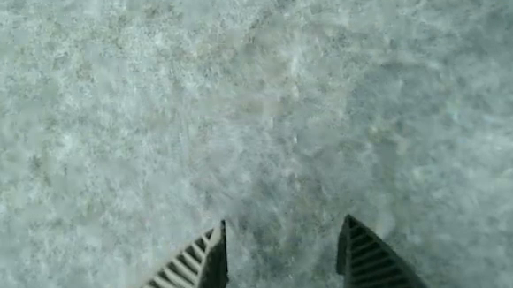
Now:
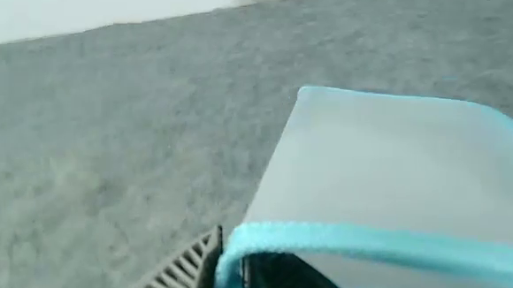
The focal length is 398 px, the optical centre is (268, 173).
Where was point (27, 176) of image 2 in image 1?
out of view
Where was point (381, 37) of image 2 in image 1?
out of view
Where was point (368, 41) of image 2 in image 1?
out of view
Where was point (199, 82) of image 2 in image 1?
out of view
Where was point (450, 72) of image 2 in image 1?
out of view
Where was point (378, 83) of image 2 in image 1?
out of view
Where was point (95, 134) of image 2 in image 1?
out of view
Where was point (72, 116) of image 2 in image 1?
out of view
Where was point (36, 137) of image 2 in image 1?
out of view
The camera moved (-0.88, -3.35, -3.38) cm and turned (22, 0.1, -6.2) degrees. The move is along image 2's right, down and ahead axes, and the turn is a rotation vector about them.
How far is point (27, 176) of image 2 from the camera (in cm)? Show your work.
Same point in image 1: out of view, so can't triangulate
Depth ≈ 25.5 cm
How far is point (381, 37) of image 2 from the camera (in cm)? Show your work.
Same point in image 1: out of view, so can't triangulate
Depth ≈ 31.1 cm
